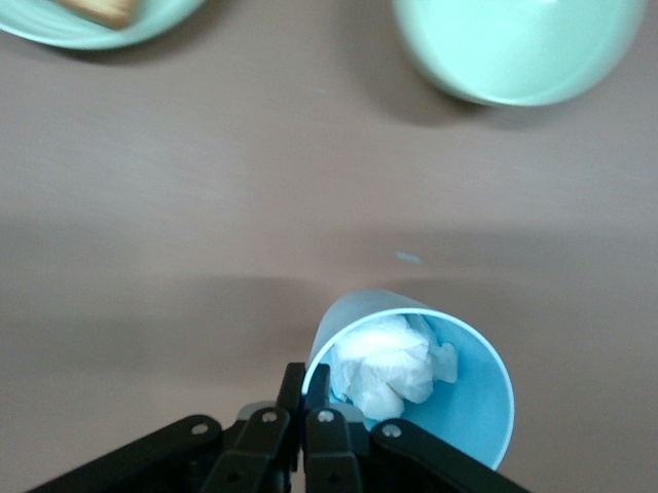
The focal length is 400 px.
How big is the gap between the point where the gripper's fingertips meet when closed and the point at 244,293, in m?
0.127

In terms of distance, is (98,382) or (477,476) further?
(98,382)

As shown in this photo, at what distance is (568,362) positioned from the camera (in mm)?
300

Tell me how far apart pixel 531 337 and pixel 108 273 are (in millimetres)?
304

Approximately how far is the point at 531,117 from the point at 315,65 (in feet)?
0.504

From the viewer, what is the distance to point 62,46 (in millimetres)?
240

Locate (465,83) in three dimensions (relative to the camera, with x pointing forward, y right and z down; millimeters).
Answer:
(233, 78, -98)

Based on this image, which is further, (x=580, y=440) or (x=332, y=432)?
(x=580, y=440)

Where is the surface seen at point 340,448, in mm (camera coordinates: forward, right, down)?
(103, 2, 51)

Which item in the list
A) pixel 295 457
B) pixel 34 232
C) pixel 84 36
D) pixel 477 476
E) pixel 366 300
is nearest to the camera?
pixel 477 476

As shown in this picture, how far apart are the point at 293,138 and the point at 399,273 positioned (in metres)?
0.118

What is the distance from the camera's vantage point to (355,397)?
0.195 m

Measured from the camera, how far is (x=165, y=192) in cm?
26.4

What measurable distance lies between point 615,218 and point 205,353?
12.28 inches

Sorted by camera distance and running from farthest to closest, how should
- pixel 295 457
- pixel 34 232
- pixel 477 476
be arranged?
pixel 34 232, pixel 295 457, pixel 477 476

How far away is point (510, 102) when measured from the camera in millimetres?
229

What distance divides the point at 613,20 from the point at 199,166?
0.882 feet

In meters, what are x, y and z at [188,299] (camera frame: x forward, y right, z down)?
(0.273, -0.099, 0.033)

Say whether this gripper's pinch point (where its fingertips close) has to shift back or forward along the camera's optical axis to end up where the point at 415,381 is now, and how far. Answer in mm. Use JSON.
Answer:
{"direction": "forward", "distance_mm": 31}

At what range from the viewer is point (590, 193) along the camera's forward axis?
0.286 meters

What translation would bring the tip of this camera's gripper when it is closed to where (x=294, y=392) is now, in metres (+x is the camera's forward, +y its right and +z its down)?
(-0.026, -0.003, -0.013)

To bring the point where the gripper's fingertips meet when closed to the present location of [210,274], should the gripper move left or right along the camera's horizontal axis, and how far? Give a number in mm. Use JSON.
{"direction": "left", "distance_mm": 73}

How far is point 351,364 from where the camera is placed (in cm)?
19.8

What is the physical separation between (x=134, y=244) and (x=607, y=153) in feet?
1.105

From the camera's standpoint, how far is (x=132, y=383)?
0.277m

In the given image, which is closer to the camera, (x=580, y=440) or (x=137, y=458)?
(x=137, y=458)

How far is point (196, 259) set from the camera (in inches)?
10.65
